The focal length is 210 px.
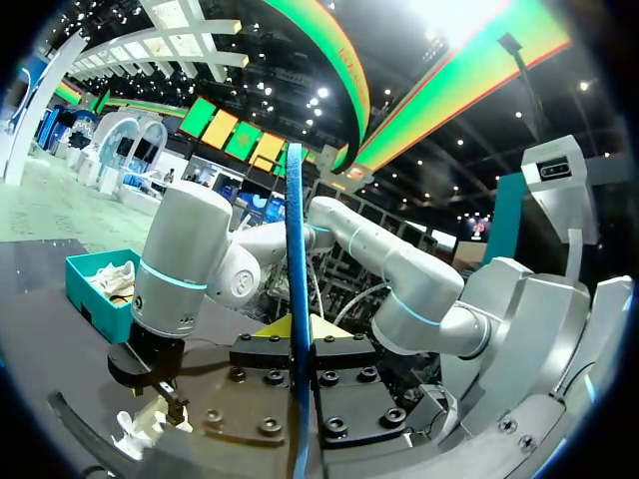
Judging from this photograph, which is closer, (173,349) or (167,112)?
(173,349)

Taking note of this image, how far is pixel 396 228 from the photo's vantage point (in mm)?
2447

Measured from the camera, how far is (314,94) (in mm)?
4659

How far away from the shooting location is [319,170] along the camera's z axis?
21.602 ft

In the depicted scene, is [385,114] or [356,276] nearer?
[356,276]

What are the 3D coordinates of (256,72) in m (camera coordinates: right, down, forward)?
(-1.575, -4.649, 4.385)

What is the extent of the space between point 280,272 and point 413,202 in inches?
232.84

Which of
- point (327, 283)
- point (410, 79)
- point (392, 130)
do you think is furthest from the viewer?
point (392, 130)

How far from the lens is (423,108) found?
3491mm

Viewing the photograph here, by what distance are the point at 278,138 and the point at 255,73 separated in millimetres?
2427

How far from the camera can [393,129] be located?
14.966ft

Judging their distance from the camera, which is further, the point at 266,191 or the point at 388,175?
the point at 388,175

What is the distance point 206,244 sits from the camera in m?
0.215

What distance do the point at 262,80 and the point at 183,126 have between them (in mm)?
3128

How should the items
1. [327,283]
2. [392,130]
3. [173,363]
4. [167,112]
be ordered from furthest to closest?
[167,112]
[392,130]
[327,283]
[173,363]

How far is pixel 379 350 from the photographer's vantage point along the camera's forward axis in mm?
2595

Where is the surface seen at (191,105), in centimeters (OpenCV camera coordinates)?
(-438.6, -483.6, 557.1)

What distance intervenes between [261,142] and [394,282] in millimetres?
7097

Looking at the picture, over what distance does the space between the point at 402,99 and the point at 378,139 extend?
148.9cm

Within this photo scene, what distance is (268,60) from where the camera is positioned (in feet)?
12.644

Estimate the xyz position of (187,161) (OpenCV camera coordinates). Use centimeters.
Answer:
(-422.0, -262.3, 587.5)

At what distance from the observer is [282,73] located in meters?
4.226

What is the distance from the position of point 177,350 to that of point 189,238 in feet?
0.547
